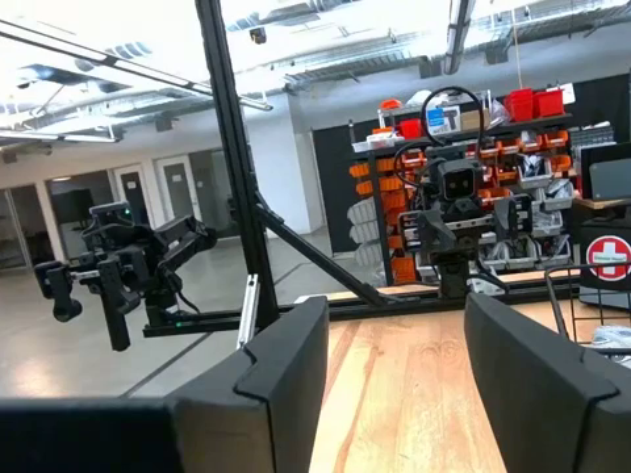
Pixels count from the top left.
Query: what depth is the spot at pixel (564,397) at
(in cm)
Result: Looks like 6.0 centimeters.
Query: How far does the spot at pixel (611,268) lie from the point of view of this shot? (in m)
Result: Depth: 0.573 meters.
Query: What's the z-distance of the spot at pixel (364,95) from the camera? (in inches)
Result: 200.2 inches from the camera.
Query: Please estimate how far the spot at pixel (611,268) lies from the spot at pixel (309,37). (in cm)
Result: It comes to 442.2 centimeters.
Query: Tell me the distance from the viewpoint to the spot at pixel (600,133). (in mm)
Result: Close to 3585 millimeters.
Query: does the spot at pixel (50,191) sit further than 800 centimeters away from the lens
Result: no
